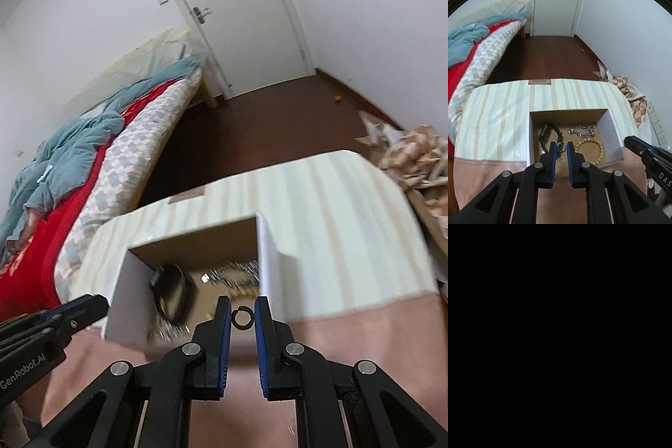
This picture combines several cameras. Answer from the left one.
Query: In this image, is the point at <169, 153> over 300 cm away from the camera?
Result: No
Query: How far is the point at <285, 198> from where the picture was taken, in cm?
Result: I'd say 31.1 cm.
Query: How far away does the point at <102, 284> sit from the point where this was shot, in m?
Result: Looks like 0.362 m.
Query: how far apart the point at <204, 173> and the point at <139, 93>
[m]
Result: Around 0.940 m, point to point.
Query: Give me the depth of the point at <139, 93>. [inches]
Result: Around 60.0 in.
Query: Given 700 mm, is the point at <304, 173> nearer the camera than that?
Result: Yes
